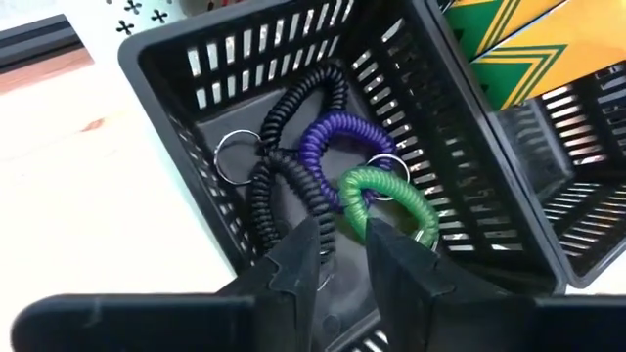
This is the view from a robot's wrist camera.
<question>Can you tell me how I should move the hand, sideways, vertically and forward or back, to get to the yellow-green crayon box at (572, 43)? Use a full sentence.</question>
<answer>Your fingertips get to the yellow-green crayon box at (572, 43) if you move the hand 8.2 cm right, 6.3 cm up and 2.6 cm forward.</answer>
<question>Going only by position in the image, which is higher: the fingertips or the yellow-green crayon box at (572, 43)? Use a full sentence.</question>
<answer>The yellow-green crayon box at (572, 43) is higher in the image.</answer>
